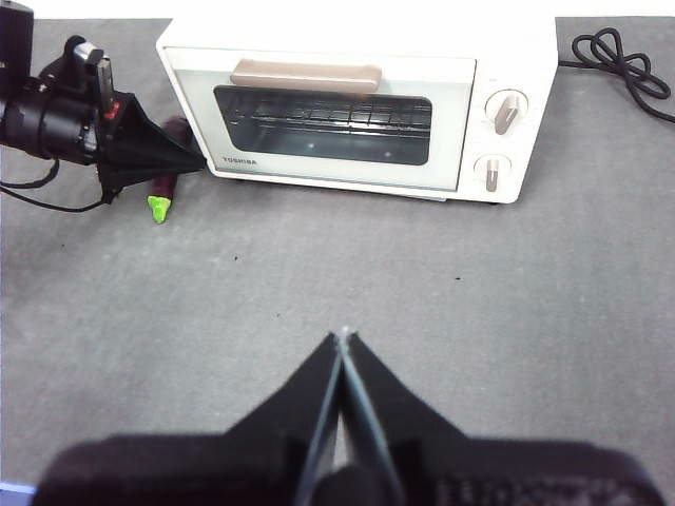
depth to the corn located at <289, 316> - no corn in this image
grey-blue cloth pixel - grey-blue cloth not visible
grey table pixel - <506, 316>
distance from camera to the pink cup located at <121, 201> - not visible
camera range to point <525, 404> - 423 millimetres
